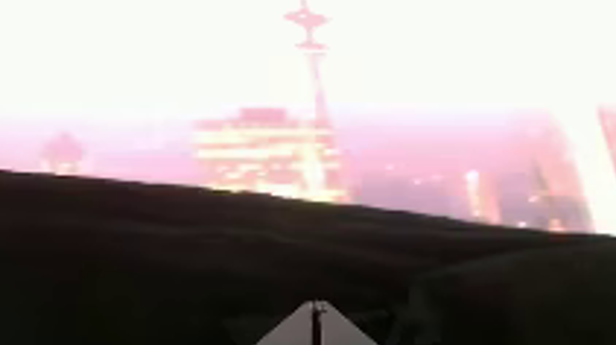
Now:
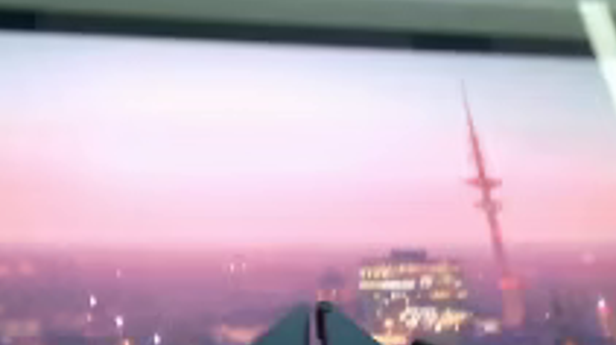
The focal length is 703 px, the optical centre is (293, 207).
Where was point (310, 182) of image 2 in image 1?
[135, 14]
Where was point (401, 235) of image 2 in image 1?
[254, 88]
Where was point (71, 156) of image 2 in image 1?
out of view
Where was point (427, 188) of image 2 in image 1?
[290, 26]
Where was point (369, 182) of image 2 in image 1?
[214, 16]
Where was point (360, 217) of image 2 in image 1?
[202, 64]
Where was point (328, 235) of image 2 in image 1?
[158, 87]
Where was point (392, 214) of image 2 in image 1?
[244, 61]
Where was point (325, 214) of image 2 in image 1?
[155, 59]
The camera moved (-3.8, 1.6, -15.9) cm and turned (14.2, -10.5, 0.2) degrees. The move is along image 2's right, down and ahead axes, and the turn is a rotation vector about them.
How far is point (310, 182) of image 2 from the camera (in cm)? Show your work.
Match in image 1: (135, 14)
Lens distortion: small
With the camera's turn undone = (135, 14) rotated by (-14.2, 10.5, -0.2) degrees = (270, 196)
Shift in x = 270 - 310 = -40 px
Pixels from centre = 270 - 293 = -23 px
Depth = (focal length * move right - pixels from centre * move ahead) / shift = (703 * (-3.8) - (-23) * (-15.9)) / (-40) = (-2671.4 - 365.7) / (-40) = -3037.1 / (-40) = 75.9 cm
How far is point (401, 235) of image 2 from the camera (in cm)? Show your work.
Match in image 1: (254, 88)
Lens distortion: small
With the camera's turn undone = (254, 88) rotated by (-14.2, 10.5, -0.2) degrees = (384, 264)
Shift in y = 264 - 235 = 29 px
Pixels from centre = 264 - 207 = 57 px
Depth = (focal length * move down - pixels from centre * move ahead) / shift = (703 * 1.6 - 57 * (-15.9)) / 29 = (1124.8 - (-906.3)) / 29 = 2031.1 / 29 = 70.0 cm
